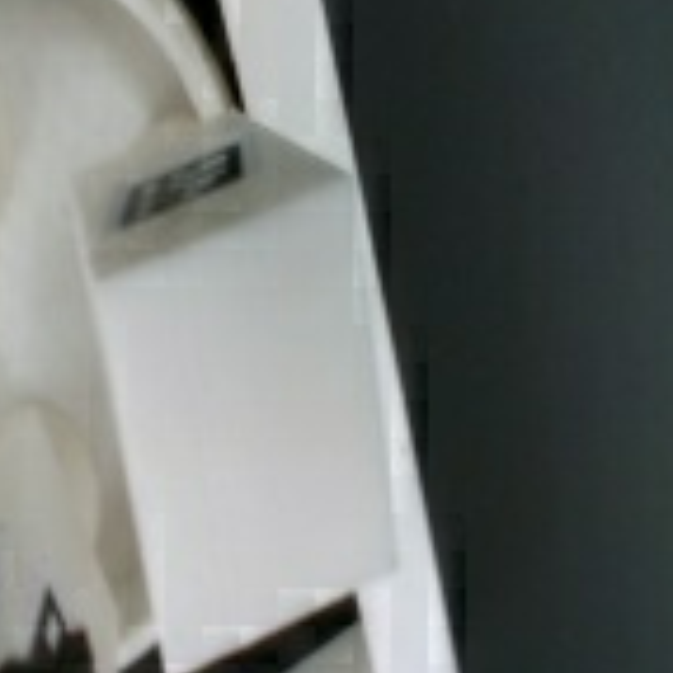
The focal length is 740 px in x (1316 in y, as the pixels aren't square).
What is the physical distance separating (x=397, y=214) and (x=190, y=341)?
0.363ft

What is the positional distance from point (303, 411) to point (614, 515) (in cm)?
15.9

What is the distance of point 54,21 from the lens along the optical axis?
17.5 cm

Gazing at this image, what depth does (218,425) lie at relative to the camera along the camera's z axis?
103 mm

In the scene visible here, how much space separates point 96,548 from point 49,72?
6.8 cm

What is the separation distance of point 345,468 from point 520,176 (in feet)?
0.383

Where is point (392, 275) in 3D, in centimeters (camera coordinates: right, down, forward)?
(1.6, -1.0, 20.7)

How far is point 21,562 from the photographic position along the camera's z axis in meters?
0.147

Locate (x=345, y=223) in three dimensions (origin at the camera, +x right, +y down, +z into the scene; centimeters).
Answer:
(0.1, -0.9, 10.0)

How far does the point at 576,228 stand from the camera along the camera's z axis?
0.211m

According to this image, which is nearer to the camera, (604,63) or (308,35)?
(308,35)

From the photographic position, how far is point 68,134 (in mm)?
182

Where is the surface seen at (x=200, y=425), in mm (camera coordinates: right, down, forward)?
(-19, 7, 103)

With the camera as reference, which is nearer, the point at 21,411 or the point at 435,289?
the point at 21,411

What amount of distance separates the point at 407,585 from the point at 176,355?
0.345 ft

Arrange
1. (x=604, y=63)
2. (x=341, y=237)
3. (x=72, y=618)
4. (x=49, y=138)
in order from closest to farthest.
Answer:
(x=341, y=237) < (x=72, y=618) < (x=49, y=138) < (x=604, y=63)

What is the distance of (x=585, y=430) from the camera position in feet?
0.735

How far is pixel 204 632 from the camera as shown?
10.8 centimetres

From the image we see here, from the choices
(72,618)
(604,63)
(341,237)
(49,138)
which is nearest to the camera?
(341,237)

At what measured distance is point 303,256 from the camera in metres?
0.100

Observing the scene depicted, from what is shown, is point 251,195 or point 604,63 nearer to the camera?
point 251,195

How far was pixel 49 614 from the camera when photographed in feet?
0.497

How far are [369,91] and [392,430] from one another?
52 millimetres
